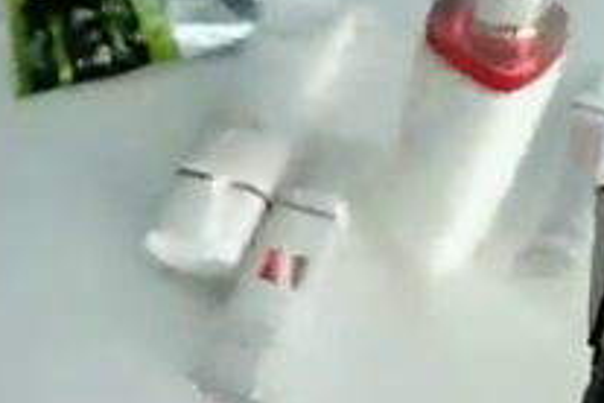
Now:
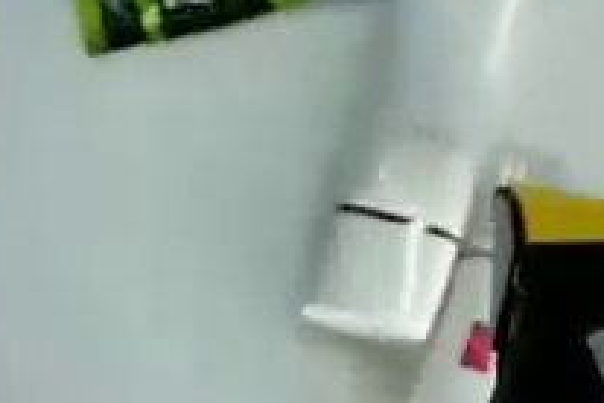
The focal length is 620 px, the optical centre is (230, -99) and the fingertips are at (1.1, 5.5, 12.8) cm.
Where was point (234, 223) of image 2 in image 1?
[109, 200]
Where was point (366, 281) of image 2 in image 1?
[185, 222]
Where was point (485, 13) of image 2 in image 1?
[310, 50]
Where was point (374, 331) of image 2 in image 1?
[191, 256]
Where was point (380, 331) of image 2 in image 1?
[195, 255]
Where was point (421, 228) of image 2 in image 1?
[226, 184]
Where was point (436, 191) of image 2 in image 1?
[249, 162]
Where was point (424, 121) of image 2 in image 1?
[242, 119]
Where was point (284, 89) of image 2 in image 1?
[158, 112]
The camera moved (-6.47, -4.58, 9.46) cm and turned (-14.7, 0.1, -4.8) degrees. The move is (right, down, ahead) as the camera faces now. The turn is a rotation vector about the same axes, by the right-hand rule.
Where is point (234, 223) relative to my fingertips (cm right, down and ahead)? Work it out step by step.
In image 1: (109, 200)
Lens distortion: large, but it has little effect on this depth
With the camera's turn undone = (109, 200) rotated by (14.7, -0.1, 4.8) degrees = (101, 12)
Shift in y = 12 - 223 = -211 px
Pixels from centre = 12 - (-99) = 111 px
Depth = (focal length · move down - pixels from centre · move ahead) / shift = (620 · (-4.58) - 111 · 9.46) / (-211) = (-2839.6 - 1050.06) / (-211) = -3889.66 / (-211) = 18.4 cm
Right of the camera ≈ 0.1 cm
Down from the camera ≈ 10.6 cm
From the fingertips = (right, down, depth) - fingertips = (0.1, 10.6, 18.4) - (1.1, 5.5, 12.8) = (-1.0, 5.1, 5.6) cm
Is that point where the fingertips would close? no
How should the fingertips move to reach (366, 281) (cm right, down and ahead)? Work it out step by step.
In image 1: (185, 222)
Lens distortion: too large to triangulate
Depth by eye ≈ 15.1 cm
Right of the camera ≈ 3.9 cm
Down from the camera ≈ 10.9 cm
From the fingertips = (right, down, depth) - fingertips = (3.9, 10.9, 15.1) - (1.1, 5.5, 12.8) = (2.8, 5.4, 2.3) cm
Is that point where the fingertips would close? no
